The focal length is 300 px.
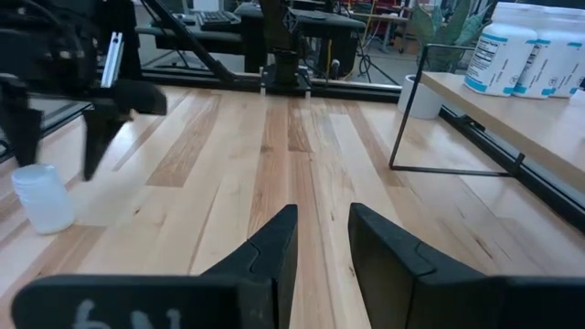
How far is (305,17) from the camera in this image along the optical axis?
1.246m

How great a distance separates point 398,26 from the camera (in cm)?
389.6

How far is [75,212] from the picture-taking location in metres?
0.310

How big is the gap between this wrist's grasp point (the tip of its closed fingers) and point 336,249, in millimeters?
205

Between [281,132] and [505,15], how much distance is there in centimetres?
34.7

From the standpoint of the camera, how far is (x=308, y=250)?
296 mm

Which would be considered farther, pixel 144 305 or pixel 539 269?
pixel 539 269

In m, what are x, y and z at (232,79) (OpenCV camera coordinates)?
(-0.159, -0.229, 0.751)

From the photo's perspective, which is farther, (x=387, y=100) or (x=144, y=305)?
(x=387, y=100)

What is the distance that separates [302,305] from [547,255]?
0.283m

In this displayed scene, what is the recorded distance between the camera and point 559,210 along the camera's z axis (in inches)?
15.51

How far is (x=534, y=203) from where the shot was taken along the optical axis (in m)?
0.409

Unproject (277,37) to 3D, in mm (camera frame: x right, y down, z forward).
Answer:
(-38, -281, 632)

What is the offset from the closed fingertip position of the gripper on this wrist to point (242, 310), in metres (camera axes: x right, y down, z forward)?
(-0.017, 0.000, -0.071)

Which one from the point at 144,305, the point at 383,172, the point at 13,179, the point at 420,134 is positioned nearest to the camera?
the point at 144,305

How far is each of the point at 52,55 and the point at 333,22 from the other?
3.953 ft

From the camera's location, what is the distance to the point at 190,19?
4.574 feet

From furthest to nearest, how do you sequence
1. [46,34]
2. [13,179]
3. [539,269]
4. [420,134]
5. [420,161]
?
[420,134] > [420,161] > [539,269] > [13,179] > [46,34]

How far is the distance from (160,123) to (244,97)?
0.227 metres

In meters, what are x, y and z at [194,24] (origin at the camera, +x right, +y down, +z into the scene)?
(-0.465, -0.668, 1.356)

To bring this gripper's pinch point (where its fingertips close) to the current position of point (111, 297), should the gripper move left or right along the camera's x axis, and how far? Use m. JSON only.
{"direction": "left", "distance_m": 0.032}

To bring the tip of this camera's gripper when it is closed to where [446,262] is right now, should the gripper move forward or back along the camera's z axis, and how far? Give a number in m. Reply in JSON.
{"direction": "back", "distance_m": 0.046}

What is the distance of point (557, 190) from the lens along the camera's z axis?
0.413 m

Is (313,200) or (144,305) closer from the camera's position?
(144,305)

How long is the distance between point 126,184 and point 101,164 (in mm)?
65

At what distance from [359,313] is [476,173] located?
34.4 cm

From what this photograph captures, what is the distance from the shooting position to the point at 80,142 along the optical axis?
0.439m
